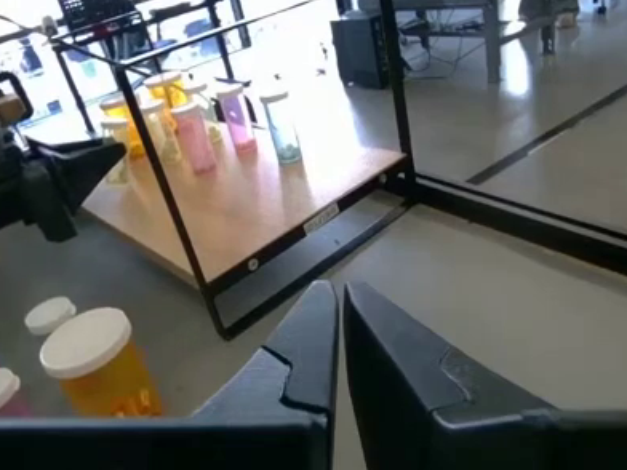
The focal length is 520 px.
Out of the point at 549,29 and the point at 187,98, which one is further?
the point at 549,29

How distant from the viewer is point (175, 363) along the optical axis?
1.099 feet

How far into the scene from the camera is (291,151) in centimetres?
46.1

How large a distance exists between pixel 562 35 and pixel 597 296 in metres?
3.794

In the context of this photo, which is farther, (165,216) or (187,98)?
(187,98)

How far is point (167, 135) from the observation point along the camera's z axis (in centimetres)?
51.9

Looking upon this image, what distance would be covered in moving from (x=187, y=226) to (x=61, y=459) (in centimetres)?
37.2

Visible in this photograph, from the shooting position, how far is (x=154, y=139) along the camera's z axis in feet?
1.729

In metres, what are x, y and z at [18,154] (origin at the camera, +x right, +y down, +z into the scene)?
(-0.246, -0.067, 0.422)

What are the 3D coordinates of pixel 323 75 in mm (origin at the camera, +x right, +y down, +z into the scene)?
(70, -1144, 3709)

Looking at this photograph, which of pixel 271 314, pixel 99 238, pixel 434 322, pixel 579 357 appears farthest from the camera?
pixel 99 238

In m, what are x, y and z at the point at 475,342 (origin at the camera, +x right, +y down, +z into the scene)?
(0.091, 0.060, 0.296)

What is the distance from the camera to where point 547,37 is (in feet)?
11.101

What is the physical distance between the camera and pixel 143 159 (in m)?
0.552

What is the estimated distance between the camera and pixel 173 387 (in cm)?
31.6

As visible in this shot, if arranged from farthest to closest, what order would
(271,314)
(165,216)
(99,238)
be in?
(99,238)
(165,216)
(271,314)

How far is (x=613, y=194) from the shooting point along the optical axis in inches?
70.49

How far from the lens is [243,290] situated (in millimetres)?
389

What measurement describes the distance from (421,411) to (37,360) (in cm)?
37.8

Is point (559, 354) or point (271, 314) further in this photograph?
point (271, 314)

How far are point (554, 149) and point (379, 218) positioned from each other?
6.584 ft

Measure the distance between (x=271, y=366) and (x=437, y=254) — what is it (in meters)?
0.318

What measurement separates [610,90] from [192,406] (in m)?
2.834
